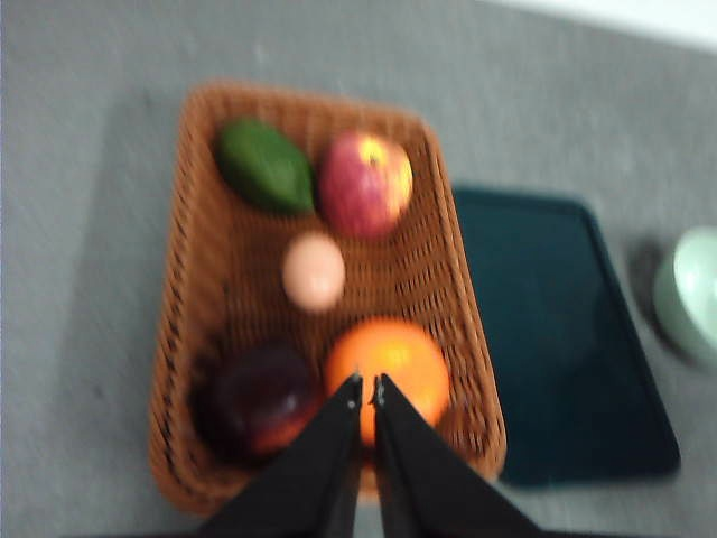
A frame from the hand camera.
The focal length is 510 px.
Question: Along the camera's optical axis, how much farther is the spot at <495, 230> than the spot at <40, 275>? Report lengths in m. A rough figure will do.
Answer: Approximately 0.13 m

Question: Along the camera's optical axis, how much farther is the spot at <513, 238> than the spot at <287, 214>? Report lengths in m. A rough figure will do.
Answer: Approximately 0.09 m

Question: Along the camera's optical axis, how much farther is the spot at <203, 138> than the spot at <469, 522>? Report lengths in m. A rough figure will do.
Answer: Approximately 0.28 m

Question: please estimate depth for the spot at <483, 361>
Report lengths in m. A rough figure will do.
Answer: Approximately 0.33 m

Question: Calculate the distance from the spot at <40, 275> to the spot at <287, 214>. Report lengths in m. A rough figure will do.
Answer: Approximately 0.17 m

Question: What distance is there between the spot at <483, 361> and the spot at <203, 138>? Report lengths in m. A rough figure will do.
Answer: Approximately 0.24 m

